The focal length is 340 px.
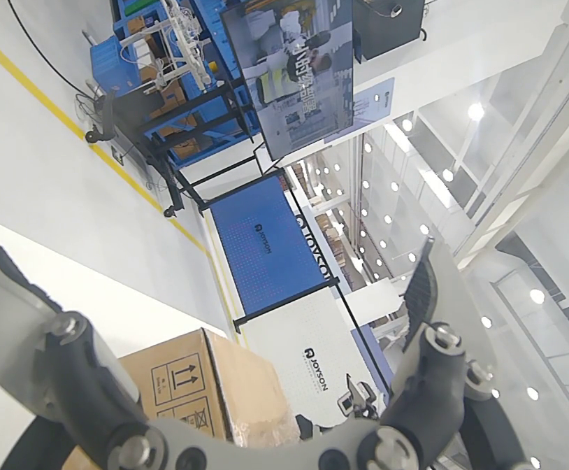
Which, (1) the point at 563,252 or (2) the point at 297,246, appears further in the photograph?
(1) the point at 563,252

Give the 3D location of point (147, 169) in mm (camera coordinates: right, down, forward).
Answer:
(-1158, -551, 2746)

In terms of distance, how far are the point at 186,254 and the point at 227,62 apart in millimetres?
1765

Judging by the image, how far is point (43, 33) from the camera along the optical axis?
187.9 centimetres

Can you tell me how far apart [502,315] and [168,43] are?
696.1 cm

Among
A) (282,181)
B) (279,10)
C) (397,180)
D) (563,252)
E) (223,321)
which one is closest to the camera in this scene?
(279,10)

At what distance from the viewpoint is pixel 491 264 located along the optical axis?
21.079 feet

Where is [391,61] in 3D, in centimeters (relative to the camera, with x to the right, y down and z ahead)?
(105.9, -171.0, 328.2)

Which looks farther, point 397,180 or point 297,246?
point 397,180

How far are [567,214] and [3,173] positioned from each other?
6.31m

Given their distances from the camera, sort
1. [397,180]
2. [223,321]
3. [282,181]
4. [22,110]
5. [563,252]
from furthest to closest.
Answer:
1. [397,180]
2. [563,252]
3. [282,181]
4. [223,321]
5. [22,110]

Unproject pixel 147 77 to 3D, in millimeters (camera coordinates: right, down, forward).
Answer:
(-1116, -1284, 2627)

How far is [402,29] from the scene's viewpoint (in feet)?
10.48

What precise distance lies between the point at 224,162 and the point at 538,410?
7.04m

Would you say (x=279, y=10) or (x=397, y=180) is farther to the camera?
(x=397, y=180)

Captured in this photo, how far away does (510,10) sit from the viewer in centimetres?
318.2

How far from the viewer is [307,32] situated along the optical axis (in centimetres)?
216.6

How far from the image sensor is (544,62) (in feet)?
12.95

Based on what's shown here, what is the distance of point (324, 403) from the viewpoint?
2.94 metres

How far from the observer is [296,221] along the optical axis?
12.135ft

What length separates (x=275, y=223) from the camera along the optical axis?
3734 mm

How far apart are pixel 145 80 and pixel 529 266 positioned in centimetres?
640.6

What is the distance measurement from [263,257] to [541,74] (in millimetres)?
4002
